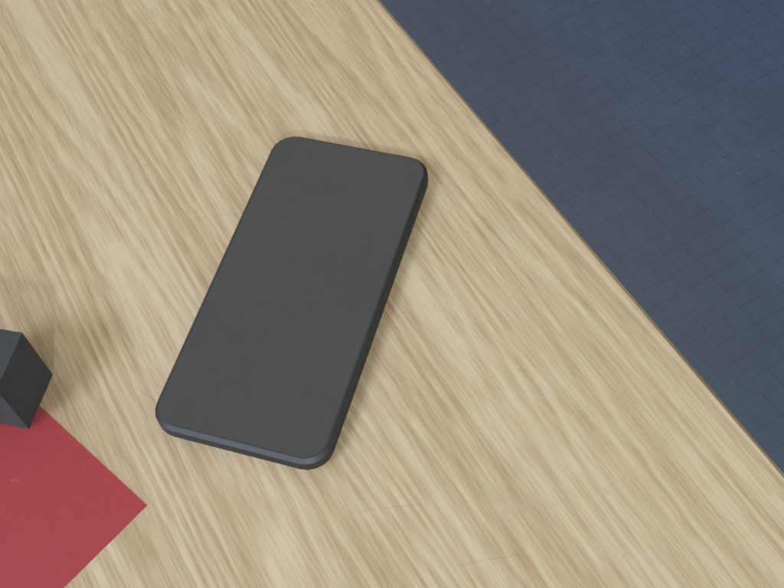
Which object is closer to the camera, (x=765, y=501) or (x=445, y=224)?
(x=765, y=501)

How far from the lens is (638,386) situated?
40.1 cm

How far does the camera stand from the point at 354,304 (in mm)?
420

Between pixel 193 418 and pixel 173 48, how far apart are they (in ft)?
0.657

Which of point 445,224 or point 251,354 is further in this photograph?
point 445,224

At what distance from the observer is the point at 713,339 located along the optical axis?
1.303 meters

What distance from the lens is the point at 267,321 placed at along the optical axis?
1.374ft

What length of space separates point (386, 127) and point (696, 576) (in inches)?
8.97

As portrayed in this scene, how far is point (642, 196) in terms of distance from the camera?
1.423 metres

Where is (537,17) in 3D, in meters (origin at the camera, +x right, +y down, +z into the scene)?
(0.216, -0.409, 1.610)

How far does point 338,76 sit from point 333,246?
0.330ft

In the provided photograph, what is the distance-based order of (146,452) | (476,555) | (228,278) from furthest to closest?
(228,278) → (146,452) → (476,555)

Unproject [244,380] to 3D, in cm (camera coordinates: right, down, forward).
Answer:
(-5.5, 3.2, 40.6)

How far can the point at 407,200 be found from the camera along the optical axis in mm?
444

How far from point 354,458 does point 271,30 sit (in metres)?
0.225

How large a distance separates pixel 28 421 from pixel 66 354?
0.032 meters

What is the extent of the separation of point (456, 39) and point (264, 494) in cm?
129.8

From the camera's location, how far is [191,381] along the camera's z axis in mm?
407

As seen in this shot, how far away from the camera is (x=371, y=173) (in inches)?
17.84

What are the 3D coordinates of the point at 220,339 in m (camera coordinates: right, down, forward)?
(-0.066, 0.017, 0.416)

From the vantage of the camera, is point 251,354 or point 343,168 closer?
point 251,354

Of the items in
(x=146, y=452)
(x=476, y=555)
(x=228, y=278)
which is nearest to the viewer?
(x=476, y=555)

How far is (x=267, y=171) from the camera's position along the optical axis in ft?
1.503
